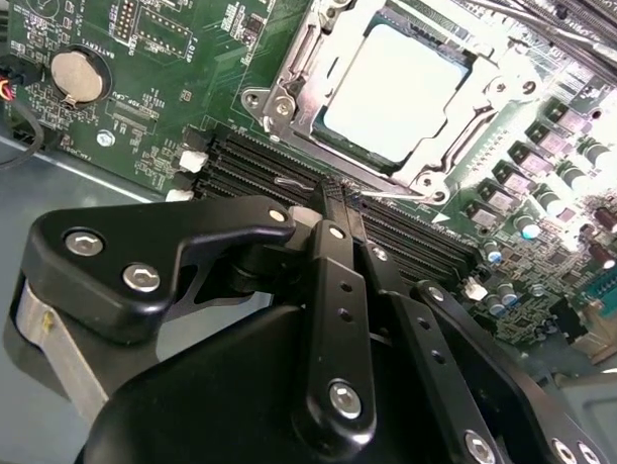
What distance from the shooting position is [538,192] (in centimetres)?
18.3

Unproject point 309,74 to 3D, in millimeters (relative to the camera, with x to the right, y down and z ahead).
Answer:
(0, -60, 151)

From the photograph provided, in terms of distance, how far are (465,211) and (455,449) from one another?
0.145 metres

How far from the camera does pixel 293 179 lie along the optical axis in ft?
0.597

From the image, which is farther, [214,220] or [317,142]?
[317,142]

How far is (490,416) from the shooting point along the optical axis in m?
0.092

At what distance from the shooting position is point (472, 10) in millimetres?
141

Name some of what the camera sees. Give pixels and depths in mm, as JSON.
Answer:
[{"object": "cpu", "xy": [398, 88], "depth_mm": 152}]

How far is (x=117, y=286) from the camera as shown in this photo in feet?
0.223

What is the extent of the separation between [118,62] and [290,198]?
9.1cm

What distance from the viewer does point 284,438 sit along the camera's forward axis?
0.060m

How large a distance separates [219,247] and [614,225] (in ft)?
0.583

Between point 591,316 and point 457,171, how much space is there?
0.116 m

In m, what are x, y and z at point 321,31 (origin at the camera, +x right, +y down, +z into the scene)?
(0.005, -0.072, 0.144)

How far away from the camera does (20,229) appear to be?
146mm

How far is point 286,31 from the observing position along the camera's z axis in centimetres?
14.9

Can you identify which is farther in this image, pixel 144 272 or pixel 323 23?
pixel 323 23

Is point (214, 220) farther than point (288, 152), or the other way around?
point (288, 152)
